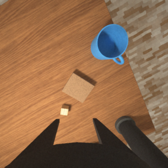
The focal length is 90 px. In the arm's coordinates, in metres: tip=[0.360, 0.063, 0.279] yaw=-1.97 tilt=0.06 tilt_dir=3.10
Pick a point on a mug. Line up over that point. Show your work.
Mug: at (110, 43)
Going straight down, the gripper lands at: (74, 80)
Gap right in the image ≈ 0.135 m
Gap up in the image ≈ 0.134 m
Image right, in the arm's axes = (cos(yaw), sin(yaw)) = (cos(-1.97), sin(-1.97)) = (-0.389, -0.921)
Image up, in the arm's axes = (-sin(yaw), cos(yaw)) = (0.921, -0.389)
Move = gap right × image right + gap up × image up = 0.135 × (-0.389, -0.921) + 0.134 × (0.921, -0.389) = (0.071, -0.176) m
Goal = tip + move = (0.360, 0.063) + (0.071, -0.176) = (0.431, -0.113) m
Length of the move = √(0.071² + (-0.176)²) = 0.190 m
Already lined up (within 0.02 m)? 0.190 ≥ 0.02, so no
